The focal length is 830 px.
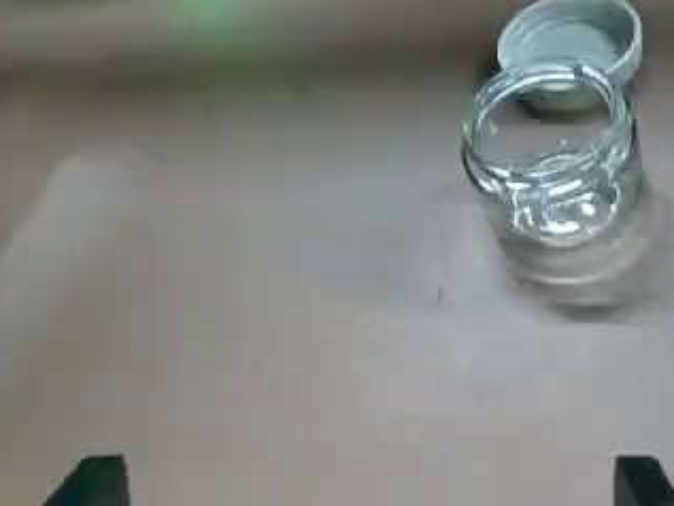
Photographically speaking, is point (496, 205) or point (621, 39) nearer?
point (496, 205)

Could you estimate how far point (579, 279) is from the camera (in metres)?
0.392

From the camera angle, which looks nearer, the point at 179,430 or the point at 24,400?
the point at 179,430

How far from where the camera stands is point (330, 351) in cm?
42.7

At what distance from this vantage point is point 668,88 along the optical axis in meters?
0.437

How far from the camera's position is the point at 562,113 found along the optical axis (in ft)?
1.459

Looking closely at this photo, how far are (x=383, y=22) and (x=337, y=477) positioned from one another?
0.326 meters

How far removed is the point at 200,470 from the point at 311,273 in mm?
116

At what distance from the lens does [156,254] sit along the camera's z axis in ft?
1.713

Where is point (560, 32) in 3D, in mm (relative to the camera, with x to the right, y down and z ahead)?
(136, -135, 483)

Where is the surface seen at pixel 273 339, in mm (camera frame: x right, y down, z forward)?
(-32, 44, 447)

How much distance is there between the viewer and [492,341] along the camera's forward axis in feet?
1.288

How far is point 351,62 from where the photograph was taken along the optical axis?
560 mm

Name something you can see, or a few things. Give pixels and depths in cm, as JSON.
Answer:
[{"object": "bottle", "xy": [553, 173], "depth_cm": 38.2}]

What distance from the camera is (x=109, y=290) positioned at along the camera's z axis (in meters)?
0.519

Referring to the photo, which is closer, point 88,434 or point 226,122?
point 88,434

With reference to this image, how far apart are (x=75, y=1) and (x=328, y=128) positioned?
370 millimetres

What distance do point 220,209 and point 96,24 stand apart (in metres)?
0.302
